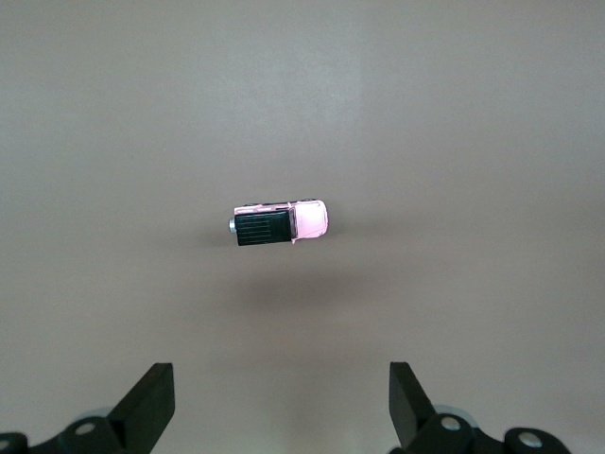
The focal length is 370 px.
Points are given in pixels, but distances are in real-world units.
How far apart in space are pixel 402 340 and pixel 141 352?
0.406 metres

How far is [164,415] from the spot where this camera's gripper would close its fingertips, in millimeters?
51

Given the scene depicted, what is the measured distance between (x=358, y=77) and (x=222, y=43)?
0.185 m

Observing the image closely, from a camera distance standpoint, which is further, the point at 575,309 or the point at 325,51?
the point at 575,309

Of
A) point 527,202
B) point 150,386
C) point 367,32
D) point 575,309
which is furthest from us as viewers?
point 575,309

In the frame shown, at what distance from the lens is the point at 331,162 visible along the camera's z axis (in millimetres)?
513

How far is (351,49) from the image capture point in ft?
1.584

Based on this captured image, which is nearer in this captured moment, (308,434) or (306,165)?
(306,165)

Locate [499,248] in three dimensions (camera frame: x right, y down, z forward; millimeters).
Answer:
(289, 26, 543)

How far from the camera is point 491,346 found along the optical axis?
1.884 ft

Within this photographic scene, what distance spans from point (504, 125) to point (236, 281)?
44.1 cm

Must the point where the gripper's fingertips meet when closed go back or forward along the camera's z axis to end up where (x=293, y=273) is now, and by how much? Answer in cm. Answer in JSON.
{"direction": "forward", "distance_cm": 38.1}

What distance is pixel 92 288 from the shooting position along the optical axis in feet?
1.781

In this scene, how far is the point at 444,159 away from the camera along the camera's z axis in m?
0.515

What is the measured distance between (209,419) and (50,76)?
1.818 feet

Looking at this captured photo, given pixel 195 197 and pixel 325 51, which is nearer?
pixel 325 51

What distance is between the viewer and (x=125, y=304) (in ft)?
1.800

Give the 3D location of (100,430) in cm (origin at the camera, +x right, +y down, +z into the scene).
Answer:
(-5.8, 5.7, 10.3)

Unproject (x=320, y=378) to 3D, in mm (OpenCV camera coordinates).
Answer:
(25, 234, 580)

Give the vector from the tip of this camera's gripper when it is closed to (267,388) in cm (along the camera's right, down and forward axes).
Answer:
(-4.9, 18.8, 41.8)

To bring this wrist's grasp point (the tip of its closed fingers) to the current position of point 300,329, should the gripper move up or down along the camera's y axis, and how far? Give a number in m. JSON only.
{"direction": "down", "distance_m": 0.089}

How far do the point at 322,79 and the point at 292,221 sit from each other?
195 mm

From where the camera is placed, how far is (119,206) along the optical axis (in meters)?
0.519

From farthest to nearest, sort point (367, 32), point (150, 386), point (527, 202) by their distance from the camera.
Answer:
point (527, 202), point (367, 32), point (150, 386)

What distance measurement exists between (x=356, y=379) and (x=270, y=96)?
0.446 metres

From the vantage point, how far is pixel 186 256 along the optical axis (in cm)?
53.6

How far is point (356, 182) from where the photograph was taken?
0.519 metres
